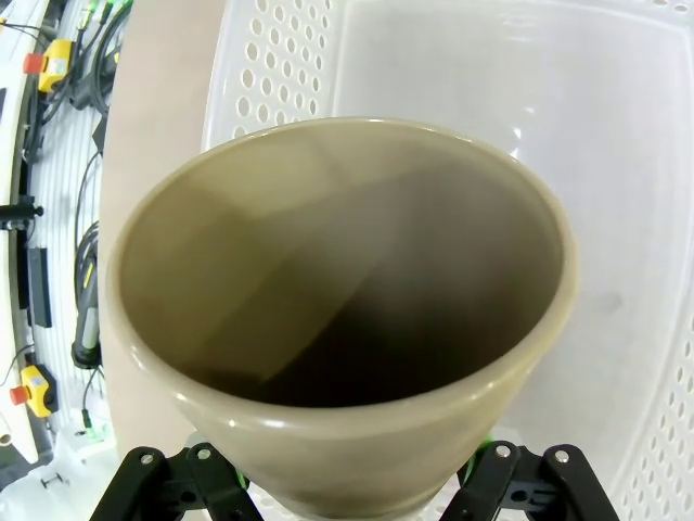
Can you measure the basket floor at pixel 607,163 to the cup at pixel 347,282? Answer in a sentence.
It comes to 13.0 centimetres.
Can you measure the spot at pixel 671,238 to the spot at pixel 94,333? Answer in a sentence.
It comes to 60.5 centimetres.
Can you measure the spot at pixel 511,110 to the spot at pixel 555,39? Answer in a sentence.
It comes to 4.6 centimetres.
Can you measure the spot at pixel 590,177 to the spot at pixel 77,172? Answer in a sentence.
It comes to 66.5 centimetres.
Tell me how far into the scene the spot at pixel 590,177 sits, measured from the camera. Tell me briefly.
Approximately 14.9 centimetres.
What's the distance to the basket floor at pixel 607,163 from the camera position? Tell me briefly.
Estimated at 14.5 centimetres.
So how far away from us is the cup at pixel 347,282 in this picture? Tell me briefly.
12.0 centimetres or so.
